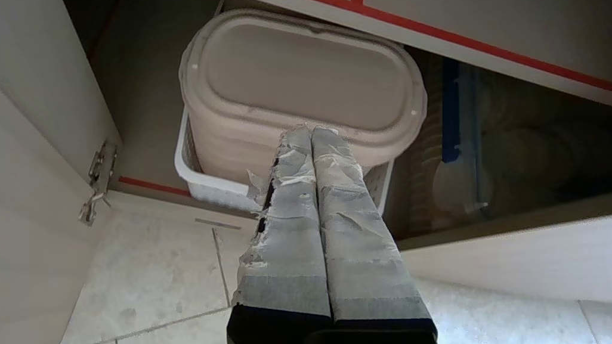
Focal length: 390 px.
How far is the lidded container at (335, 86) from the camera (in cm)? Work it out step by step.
Real size ≈ 22.7 cm
Edge pixels: (184, 103), (420, 77)
Size in pixels = √((420 - 184)² + (103 - 77)²) = 237 px
Depth = focal length · real size / size in pixels = 390 · 22.7 / 237 = 37.4 cm
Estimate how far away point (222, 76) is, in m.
0.353
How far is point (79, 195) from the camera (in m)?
0.446
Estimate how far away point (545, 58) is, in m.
0.300
